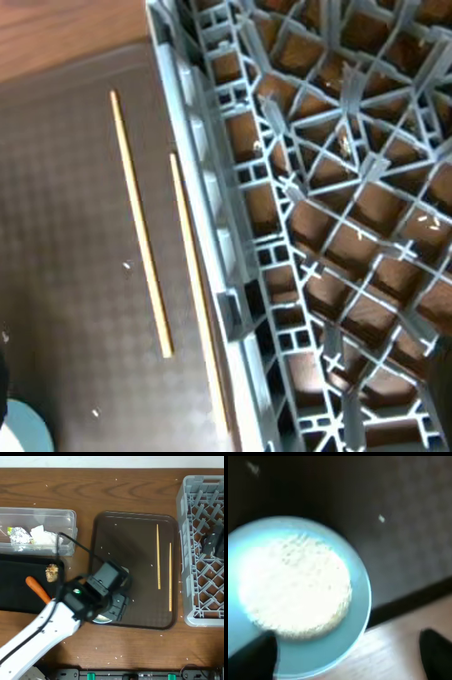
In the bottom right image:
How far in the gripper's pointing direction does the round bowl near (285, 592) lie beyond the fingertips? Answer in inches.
About 3.4 in along the axis.
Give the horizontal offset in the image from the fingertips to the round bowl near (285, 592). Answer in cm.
I'd say 5.3 cm to the left.
